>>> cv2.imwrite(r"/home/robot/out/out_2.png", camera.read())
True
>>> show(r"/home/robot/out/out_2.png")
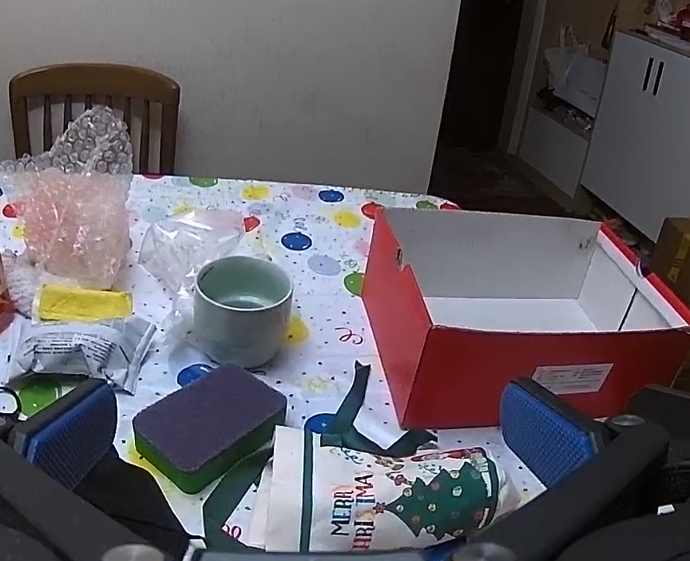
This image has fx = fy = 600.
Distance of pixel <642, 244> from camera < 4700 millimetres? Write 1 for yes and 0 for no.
1

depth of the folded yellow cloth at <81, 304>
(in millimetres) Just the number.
530

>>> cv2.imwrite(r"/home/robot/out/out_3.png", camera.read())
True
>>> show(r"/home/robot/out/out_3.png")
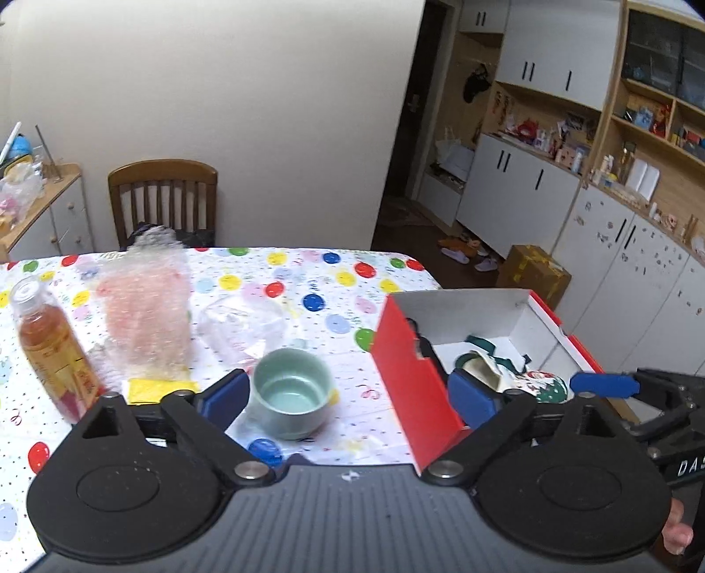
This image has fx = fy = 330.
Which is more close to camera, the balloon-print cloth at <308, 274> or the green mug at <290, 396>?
green mug

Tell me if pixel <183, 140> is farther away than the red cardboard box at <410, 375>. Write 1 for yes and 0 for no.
1

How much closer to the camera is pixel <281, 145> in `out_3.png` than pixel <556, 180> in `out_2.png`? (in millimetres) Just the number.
1893

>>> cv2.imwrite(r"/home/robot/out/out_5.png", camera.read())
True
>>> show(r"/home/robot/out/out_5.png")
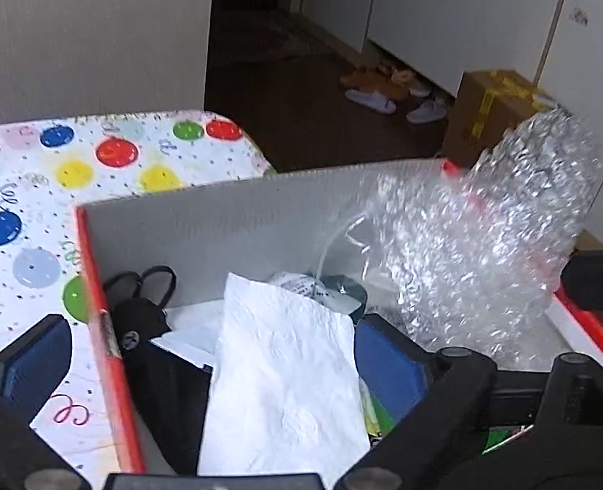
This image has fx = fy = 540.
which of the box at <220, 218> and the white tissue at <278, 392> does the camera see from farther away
box

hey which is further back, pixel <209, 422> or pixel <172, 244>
pixel <172, 244>

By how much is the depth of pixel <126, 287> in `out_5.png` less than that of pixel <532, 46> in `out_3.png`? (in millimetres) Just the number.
1196

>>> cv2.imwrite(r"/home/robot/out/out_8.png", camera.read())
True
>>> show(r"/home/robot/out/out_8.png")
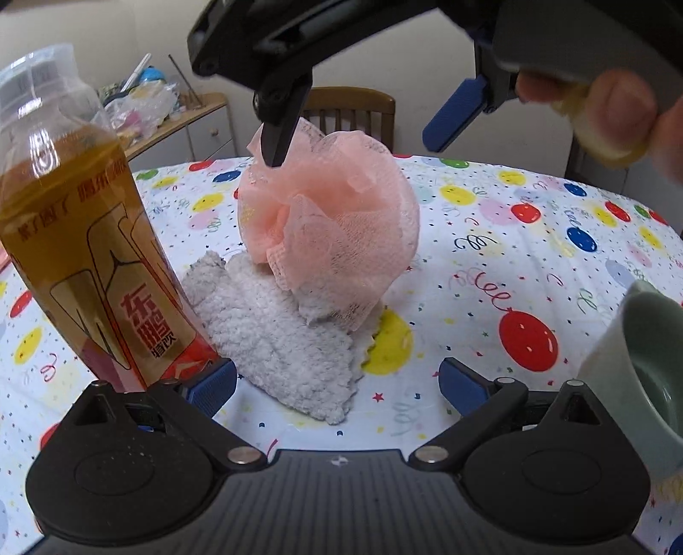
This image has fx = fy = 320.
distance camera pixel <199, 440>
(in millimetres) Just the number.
63

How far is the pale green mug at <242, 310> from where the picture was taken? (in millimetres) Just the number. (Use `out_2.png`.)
488

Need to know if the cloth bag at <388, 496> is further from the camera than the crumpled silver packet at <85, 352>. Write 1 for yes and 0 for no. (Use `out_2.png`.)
0

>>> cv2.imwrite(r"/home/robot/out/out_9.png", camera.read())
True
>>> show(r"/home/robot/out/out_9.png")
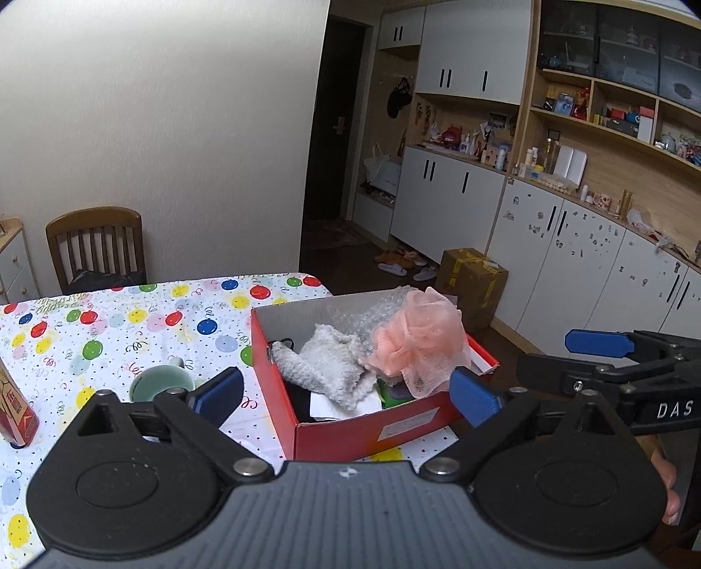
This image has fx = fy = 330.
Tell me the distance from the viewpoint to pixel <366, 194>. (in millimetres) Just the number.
3098

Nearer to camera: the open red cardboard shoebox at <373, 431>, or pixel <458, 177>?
open red cardboard shoebox at <373, 431>

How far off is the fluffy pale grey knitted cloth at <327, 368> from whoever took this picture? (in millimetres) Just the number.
386

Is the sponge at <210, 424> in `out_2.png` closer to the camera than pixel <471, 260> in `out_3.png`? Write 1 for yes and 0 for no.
1

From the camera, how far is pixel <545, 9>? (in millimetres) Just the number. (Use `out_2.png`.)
2959

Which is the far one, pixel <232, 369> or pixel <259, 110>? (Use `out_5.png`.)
pixel <259, 110>

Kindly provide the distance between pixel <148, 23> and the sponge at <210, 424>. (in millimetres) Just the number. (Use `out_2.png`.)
1204

